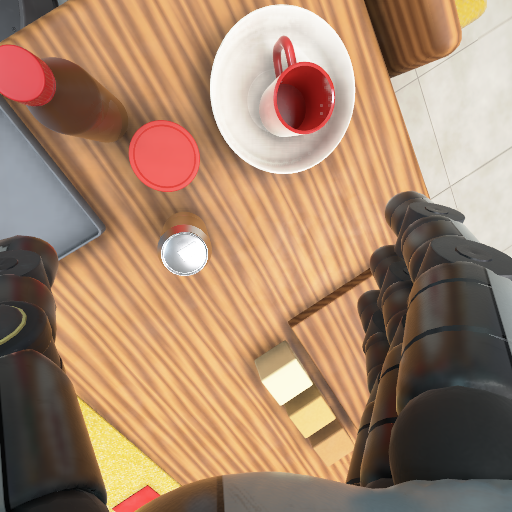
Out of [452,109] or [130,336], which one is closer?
[130,336]

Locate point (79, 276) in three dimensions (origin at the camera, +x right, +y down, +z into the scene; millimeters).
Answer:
(-259, 30, 445)

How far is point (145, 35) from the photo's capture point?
37.6 centimetres

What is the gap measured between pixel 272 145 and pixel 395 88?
3.499ft

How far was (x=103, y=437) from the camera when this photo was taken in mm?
530

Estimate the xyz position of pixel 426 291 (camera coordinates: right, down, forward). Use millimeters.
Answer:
(44, 9, 78)

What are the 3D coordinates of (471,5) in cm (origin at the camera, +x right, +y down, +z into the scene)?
(50.2, -58.4, 70.5)

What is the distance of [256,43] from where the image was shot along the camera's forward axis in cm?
38.8

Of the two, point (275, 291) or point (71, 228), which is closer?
point (71, 228)

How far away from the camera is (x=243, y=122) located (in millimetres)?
419

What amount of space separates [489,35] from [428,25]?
1.263 meters

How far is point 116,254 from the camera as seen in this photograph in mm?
447

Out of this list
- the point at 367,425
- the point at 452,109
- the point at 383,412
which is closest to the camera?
the point at 383,412

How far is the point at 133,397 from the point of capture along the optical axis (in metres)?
0.525

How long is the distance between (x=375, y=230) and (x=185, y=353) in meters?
0.393

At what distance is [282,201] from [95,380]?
1.391 ft

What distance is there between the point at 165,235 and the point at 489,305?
0.322m

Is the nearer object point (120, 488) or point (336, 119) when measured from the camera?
point (336, 119)

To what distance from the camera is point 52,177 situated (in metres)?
0.397

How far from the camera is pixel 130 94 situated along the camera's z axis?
39.1cm

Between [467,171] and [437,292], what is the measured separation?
166.2 centimetres

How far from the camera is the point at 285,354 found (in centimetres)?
52.2

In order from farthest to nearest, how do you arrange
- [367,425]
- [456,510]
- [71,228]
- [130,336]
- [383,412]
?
[130,336], [71,228], [367,425], [383,412], [456,510]
